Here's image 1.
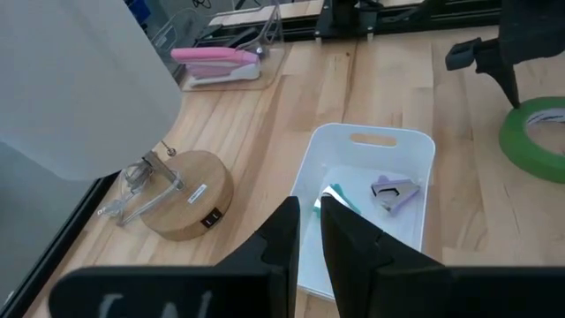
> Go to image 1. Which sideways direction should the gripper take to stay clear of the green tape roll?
Left.
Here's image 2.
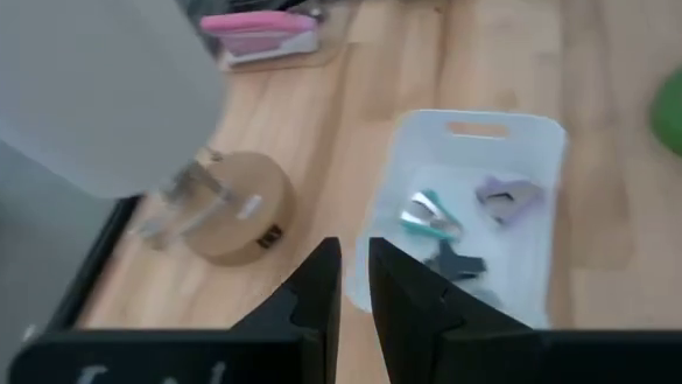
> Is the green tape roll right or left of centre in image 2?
Right.
